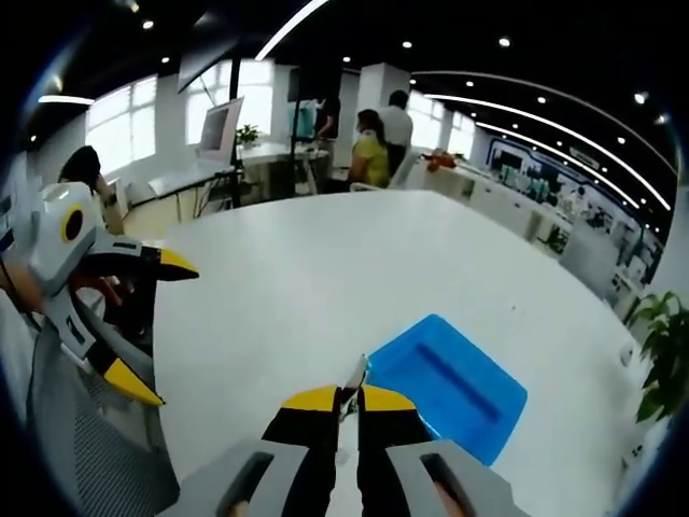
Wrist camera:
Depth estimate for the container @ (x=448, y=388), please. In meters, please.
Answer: I'd estimate 0.235 m.
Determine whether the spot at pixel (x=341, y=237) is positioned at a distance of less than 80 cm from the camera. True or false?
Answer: True
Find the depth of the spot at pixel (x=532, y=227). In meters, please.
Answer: Close to 1.949 m.
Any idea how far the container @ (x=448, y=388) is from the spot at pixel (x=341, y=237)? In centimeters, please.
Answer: Best guess: 38.3 cm.
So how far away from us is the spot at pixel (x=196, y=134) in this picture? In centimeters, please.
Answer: I'd say 273.9 cm.
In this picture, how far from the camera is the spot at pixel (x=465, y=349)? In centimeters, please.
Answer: Depth: 23.5 cm.
